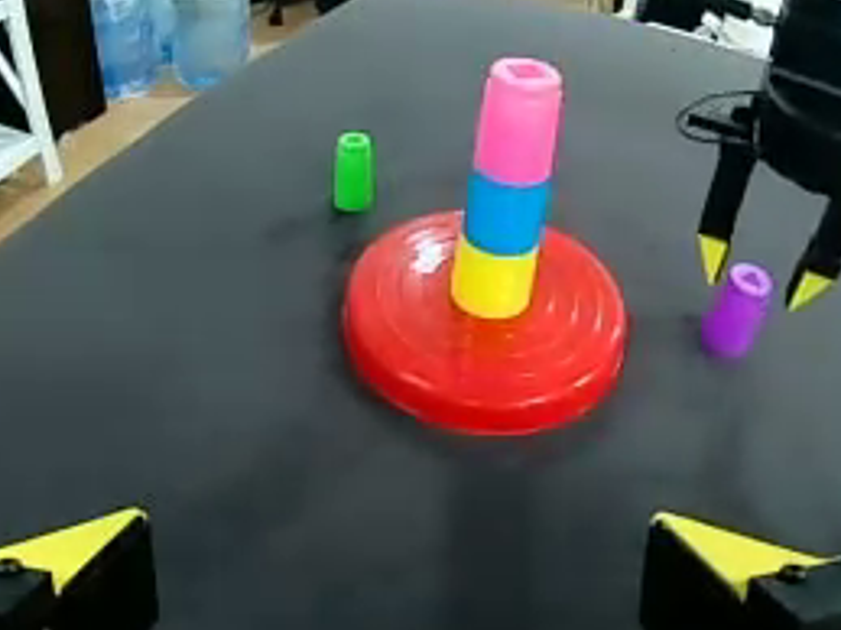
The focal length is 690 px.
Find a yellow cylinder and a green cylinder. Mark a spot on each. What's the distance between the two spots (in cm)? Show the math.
Yellow cylinder: pixel (488, 284), depth ≈ 37.6 cm
Green cylinder: pixel (352, 147), depth ≈ 47.5 cm
Offset in the image plane ≈ 12.5 cm
Depth offset = 47.5 - 37.6 = 9.9 cm
Straight-line distance = √(offset in the image plane² + depth offset²) = √(12.5² + 9.9²) = 15.9 cm
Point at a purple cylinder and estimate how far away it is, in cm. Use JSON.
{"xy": [741, 306], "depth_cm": 37.8}
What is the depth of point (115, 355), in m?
0.381
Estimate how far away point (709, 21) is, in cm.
263.0
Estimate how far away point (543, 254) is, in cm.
43.6
